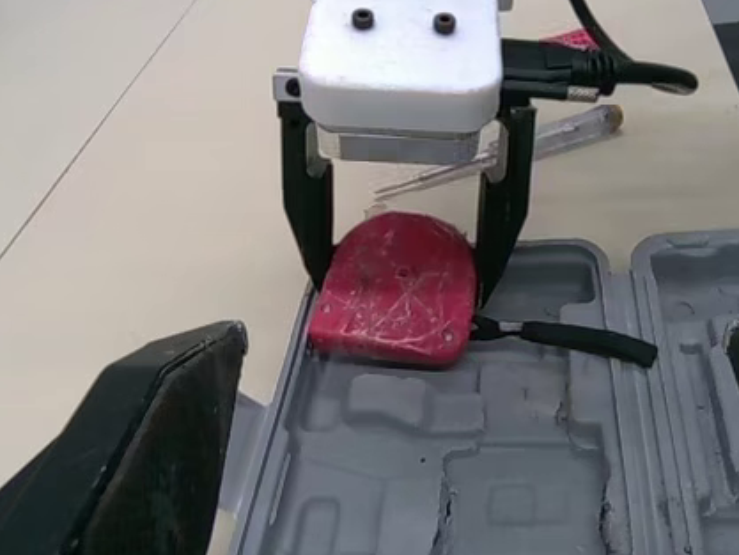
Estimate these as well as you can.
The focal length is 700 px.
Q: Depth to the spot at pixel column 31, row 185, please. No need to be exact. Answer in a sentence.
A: The distance between the camera and the spot at pixel column 31, row 185 comes out to 17 in.
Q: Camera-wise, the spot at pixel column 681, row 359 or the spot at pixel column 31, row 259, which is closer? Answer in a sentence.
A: Of the spot at pixel column 681, row 359 and the spot at pixel column 31, row 259, the shallower in depth is the spot at pixel column 681, row 359.
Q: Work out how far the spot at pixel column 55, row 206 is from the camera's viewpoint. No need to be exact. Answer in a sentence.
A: In this image, the depth of the spot at pixel column 55, row 206 is roughly 16 in.
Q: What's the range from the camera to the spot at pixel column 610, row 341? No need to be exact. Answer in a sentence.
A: Looking through the camera, the spot at pixel column 610, row 341 is about 9 in away.
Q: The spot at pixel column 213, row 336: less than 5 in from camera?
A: Yes
